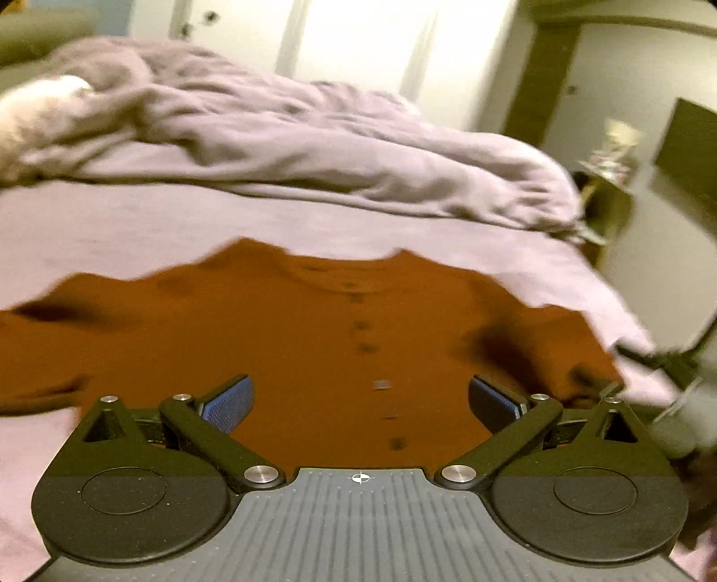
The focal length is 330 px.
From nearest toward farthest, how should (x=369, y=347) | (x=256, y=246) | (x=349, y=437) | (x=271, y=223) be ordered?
(x=349, y=437) < (x=369, y=347) < (x=256, y=246) < (x=271, y=223)

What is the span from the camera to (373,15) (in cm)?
154.9

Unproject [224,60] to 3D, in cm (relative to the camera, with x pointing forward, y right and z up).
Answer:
(76.8, -40.7, 71.2)

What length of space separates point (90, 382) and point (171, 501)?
216 millimetres

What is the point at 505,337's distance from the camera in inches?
13.07

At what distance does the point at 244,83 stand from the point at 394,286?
70.5cm

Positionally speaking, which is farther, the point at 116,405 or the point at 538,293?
the point at 538,293

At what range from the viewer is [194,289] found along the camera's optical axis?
0.312 meters

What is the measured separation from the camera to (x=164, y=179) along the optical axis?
500mm

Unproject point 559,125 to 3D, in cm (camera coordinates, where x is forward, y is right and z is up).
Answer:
(244.9, 190.8, 161.2)

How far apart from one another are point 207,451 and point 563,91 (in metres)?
3.683

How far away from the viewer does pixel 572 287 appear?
0.534 metres

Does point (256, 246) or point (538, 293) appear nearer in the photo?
point (256, 246)

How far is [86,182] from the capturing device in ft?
1.497

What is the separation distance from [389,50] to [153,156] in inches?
73.51

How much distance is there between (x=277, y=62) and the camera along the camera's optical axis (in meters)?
1.722

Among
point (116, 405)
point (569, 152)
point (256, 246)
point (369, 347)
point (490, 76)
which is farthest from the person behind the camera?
point (569, 152)

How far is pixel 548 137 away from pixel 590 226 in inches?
47.83

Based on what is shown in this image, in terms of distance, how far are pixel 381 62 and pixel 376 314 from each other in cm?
207.7

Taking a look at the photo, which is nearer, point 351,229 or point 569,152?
point 351,229

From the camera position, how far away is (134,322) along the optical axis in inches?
9.81

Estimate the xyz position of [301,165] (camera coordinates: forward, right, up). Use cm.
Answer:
(54.9, -10.0, 22.8)

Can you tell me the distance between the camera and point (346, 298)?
1.151 ft
